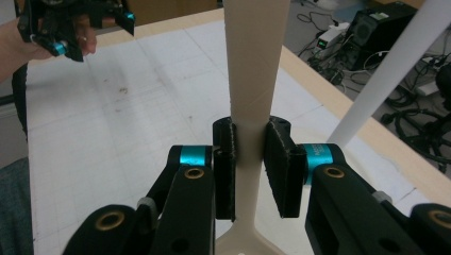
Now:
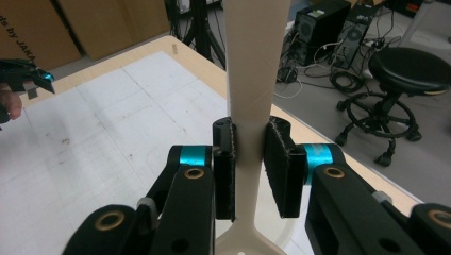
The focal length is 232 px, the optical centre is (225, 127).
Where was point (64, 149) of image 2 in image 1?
[121, 98]
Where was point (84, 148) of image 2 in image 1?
[142, 100]
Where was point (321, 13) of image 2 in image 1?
[385, 16]
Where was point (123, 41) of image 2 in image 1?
[170, 14]
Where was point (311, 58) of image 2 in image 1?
[360, 64]
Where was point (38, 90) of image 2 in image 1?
[98, 37]
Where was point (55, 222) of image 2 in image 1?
[109, 169]
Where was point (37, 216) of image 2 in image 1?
[91, 158]
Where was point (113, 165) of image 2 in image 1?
[171, 123]
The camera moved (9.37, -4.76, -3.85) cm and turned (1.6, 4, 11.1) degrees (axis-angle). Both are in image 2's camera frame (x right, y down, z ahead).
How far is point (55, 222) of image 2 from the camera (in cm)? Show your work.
Match in image 1: (109, 169)
Lens distortion: small
Without the rotation = (109, 169) rotated by (-1.6, -4, -11.1) degrees = (99, 202)
Shift in x = 99 - 55 = 44 px
Pixels from centre = 99 - 225 = -126 px
Depth = (focal length × move right - pixels from centre × move ahead) / shift = (232 × 9.37 - (-126) × (-3.85)) / 44 = (2173.84 - 485.1) / 44 = 1688.74 / 44 = 38.4 cm
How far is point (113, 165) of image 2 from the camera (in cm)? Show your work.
Match in image 1: (171, 123)
Lens distortion: small
Without the rotation = (171, 123) rotated by (-1.6, -4, -11.1) degrees = (155, 142)
Shift in x = 155 - 113 = 42 px
Pixels from centre = 155 - 225 = -70 px
Depth = (focal length × move right - pixels from centre × move ahead) / shift = (232 × 9.37 - (-70) × (-3.85)) / 42 = (2173.84 - 269.5) / 42 = 1904.34 / 42 = 45.3 cm
